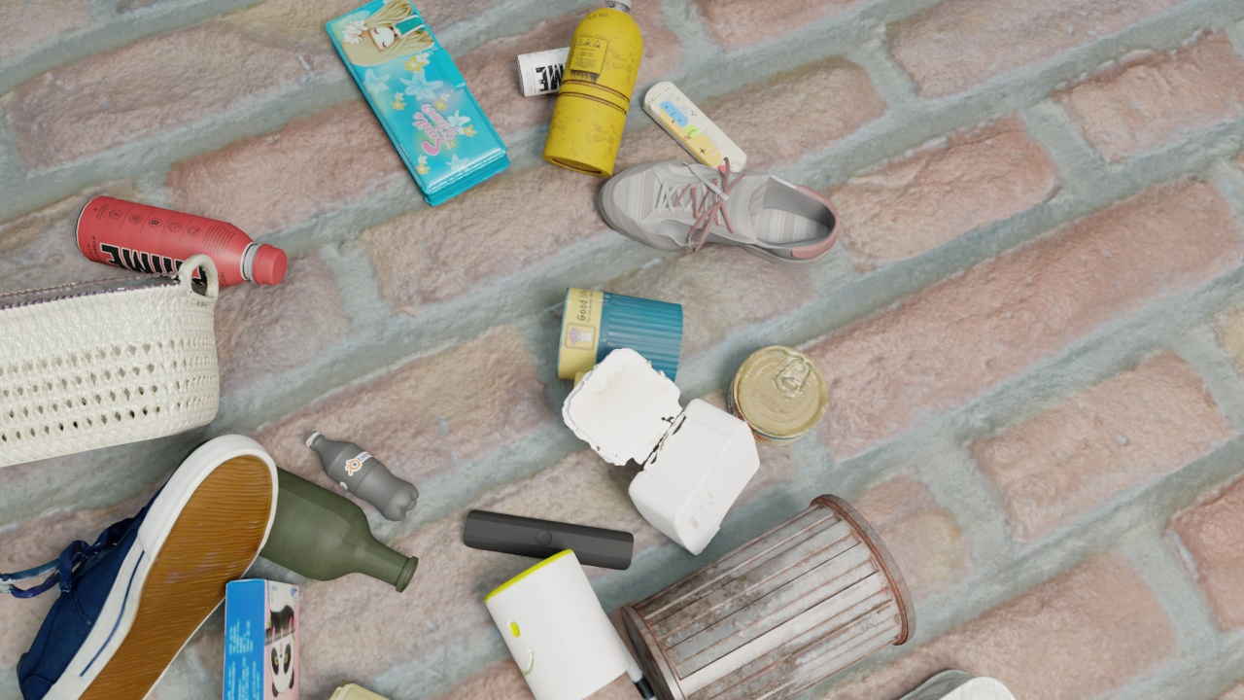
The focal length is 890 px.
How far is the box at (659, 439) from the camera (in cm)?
73.8
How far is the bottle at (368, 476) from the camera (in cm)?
77.7
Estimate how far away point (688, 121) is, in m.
0.899
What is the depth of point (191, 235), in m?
0.787
